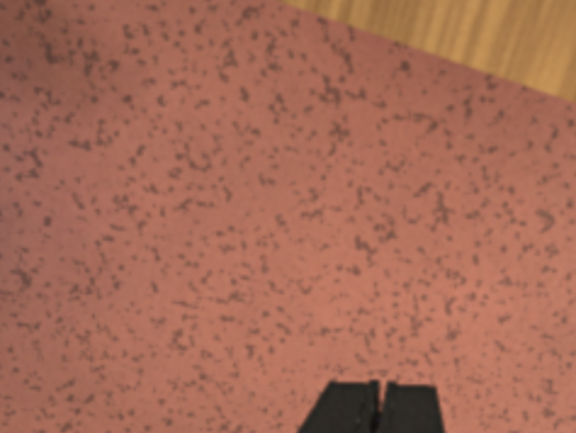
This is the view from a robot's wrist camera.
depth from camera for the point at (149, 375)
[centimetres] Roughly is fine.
That's 15 centimetres.

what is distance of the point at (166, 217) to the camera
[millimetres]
It's 134 millimetres away.

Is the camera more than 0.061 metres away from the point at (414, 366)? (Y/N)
Y

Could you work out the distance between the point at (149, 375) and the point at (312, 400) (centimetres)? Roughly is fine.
It's about 4 centimetres.

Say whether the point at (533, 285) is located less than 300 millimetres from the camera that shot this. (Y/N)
Y

